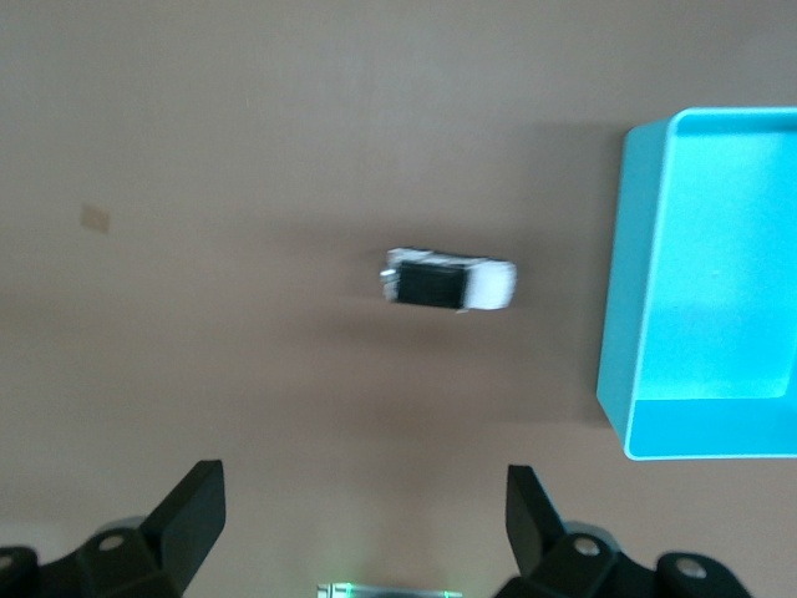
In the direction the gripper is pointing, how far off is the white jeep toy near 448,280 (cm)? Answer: 29.3 cm in the pointing direction.
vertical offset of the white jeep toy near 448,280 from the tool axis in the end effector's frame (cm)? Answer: The gripper should go 4.5 cm up.
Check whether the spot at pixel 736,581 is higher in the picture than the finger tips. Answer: No.
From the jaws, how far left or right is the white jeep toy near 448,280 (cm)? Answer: Something like 5.8 cm right.
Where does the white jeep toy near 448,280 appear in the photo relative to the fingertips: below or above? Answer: The white jeep toy near 448,280 appears above the fingertips in the photo.
